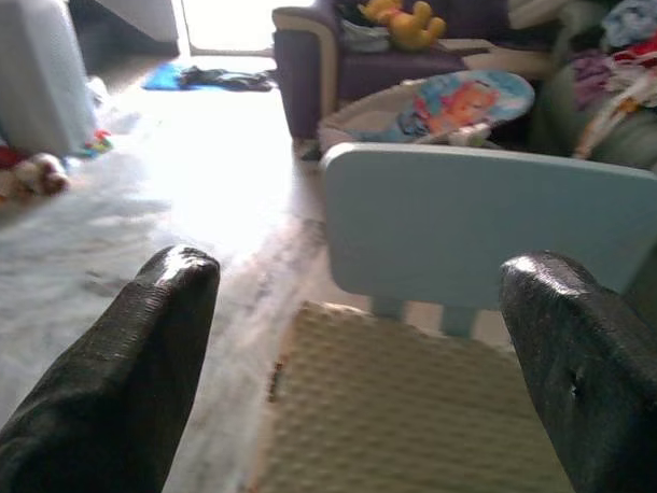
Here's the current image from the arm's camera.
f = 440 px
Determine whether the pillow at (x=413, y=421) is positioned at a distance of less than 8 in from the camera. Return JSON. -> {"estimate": false}
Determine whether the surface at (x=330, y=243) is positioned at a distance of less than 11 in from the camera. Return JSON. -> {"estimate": false}
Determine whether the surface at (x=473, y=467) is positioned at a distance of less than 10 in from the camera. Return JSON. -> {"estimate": false}
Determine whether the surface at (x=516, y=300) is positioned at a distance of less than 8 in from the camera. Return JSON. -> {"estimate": true}
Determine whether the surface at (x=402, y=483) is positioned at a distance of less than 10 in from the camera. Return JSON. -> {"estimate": false}
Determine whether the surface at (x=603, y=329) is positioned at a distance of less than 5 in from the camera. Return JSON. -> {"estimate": true}
